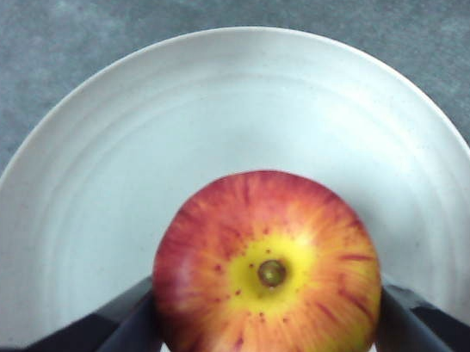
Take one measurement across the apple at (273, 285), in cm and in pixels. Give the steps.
Actual span ≈ 6.4 cm
Endpoints: (153, 288), (379, 283)
Apparent span = sqrt((379 - 153)^2 + (288 - 283)^2) = 226 px
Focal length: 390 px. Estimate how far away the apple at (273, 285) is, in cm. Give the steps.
Depth = focal length * actual span / apparent span = 390 * 6.4 / 226 = 11.0 cm
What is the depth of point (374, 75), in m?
0.161
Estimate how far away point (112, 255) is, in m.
0.176
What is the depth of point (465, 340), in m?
0.095
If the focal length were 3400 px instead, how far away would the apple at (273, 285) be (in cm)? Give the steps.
Depth = focal length * actual span / apparent span = 3400 * 6.4 / 226 = 96.3 cm
